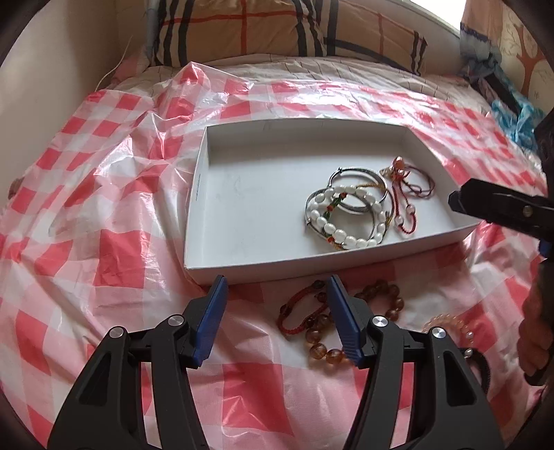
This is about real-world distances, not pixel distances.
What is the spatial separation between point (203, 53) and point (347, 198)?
0.734 meters

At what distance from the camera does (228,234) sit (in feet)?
0.594

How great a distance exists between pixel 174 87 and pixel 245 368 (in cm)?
47.6

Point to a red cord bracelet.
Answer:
(297, 307)

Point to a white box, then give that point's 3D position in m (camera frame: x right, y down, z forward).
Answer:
(242,266), at (-0.021, 0.025, 0.129)

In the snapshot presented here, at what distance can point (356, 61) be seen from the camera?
1.853ft

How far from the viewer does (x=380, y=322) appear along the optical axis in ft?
0.239

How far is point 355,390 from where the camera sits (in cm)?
10.6

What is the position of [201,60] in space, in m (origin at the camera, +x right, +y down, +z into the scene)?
(-0.263, -0.585, 0.551)

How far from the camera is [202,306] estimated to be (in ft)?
0.289

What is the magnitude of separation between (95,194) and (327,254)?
0.255 metres

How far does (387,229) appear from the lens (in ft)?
0.611

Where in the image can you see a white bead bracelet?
(346, 215)

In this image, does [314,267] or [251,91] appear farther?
[251,91]

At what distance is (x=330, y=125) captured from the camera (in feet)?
0.814

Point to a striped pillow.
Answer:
[277,31]

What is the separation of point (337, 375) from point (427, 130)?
468 millimetres

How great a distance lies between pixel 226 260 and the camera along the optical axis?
167 millimetres

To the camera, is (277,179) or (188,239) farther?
(277,179)

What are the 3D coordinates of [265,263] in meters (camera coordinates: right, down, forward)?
(-0.007, 0.023, 0.130)

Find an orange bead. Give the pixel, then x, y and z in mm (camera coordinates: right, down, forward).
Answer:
(399, 164), at (155, -78, 229)

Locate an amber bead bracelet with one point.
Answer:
[319,346]

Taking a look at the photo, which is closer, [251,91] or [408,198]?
[408,198]
